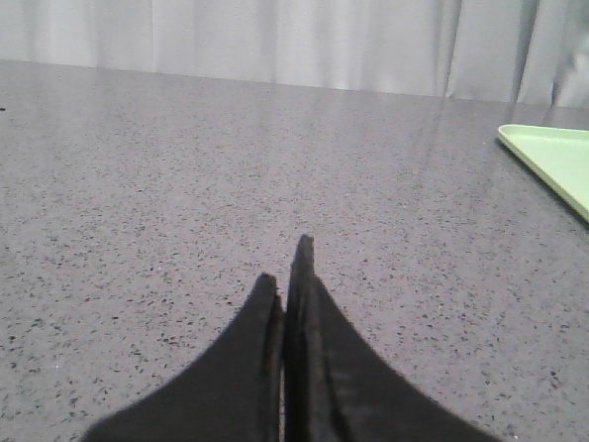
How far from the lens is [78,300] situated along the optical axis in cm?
24.3

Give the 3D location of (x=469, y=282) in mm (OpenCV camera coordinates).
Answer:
(101, 36, 284)

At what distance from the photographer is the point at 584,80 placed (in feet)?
2.387

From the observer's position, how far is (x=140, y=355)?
0.702 feet

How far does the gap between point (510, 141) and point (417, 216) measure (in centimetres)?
20.9

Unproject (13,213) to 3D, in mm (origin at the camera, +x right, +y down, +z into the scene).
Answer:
(-182, -5, 316)

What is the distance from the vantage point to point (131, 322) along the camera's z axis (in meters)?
0.232

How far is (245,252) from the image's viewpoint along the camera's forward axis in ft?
0.967

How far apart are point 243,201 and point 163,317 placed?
13.7 centimetres

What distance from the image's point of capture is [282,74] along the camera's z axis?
0.728 metres

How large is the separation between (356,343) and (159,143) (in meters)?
0.404

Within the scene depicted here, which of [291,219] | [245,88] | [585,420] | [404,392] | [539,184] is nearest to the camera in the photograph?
[404,392]

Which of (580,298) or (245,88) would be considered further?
(245,88)

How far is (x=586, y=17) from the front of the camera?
0.690 metres

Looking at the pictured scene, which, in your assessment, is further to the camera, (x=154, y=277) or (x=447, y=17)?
(x=447, y=17)

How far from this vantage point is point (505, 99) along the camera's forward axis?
739 mm

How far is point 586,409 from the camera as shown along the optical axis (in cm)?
20.7

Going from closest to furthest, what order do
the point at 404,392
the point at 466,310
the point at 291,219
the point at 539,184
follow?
the point at 404,392, the point at 466,310, the point at 291,219, the point at 539,184

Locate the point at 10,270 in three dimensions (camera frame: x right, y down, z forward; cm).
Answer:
(-15.1, 2.6, 26.2)

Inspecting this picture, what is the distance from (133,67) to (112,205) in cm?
46.2

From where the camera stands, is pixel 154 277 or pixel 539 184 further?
pixel 539 184

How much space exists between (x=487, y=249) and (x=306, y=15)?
0.495 metres

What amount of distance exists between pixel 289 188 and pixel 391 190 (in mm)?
85
